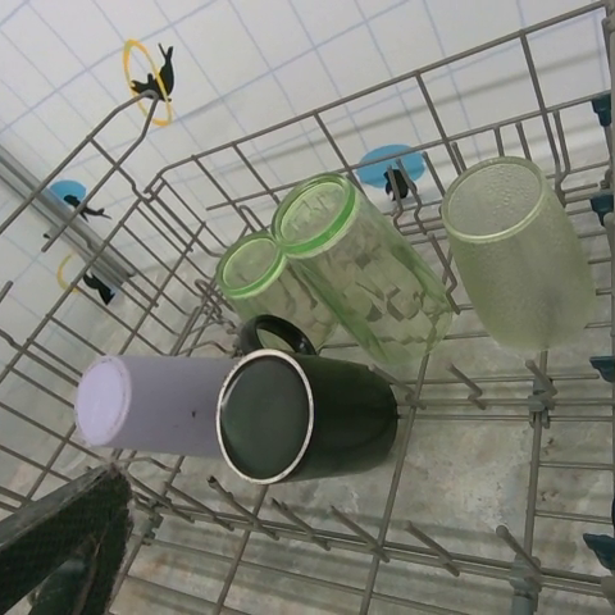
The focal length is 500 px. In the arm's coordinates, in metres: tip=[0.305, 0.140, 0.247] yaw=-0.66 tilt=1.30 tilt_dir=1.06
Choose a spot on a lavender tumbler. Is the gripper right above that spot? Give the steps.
Lavender tumbler: at (150, 404)
Going straight down, the gripper lands: below the picture
Error right in the picture ≈ -0.213 m
Error up in the picture ≈ 0.151 m
Picture right, in the arm's axes = (cos(yaw), sin(yaw)) = (cos(-0.66), sin(-0.66)) = (0.790, -0.613)
Picture up, in the arm's axes = (-sin(yaw), cos(yaw)) = (0.613, 0.790)
Move = error right * picture right + error up * picture up = -0.213 * (0.790, -0.613) + 0.151 * (0.613, 0.790) = (-0.076, 0.250) m
Goal = tip + move = (0.305, 0.140) + (-0.076, 0.250) = (0.229, 0.390) m
Distance to move = sqrt((-0.076)^2 + 0.250^2) = 0.261 m
Lined up (within 0.02 m)? 0.261 >= 0.02, so no
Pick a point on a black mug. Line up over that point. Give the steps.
Black mug: at (310, 417)
Going straight down, the gripper lands: below the picture
Error right in the picture ≈ -0.096 m
Error up in the picture ≈ 0.115 m
Picture right, in the arm's axes = (cos(yaw), sin(yaw)) = (cos(-0.66), sin(-0.66)) = (0.790, -0.613)
Picture up, in the arm's axes = (-sin(yaw), cos(yaw)) = (0.613, 0.790)
Move = error right * picture right + error up * picture up = -0.096 * (0.790, -0.613) + 0.115 * (0.613, 0.790) = (-0.005, 0.150) m
Goal = tip + move = (0.305, 0.140) + (-0.005, 0.150) = (0.300, 0.290) m
Distance to move = sqrt((-0.005)^2 + 0.150^2) = 0.150 m
Lined up to begin with (within 0.02 m)? 0.150 >= 0.02, so no
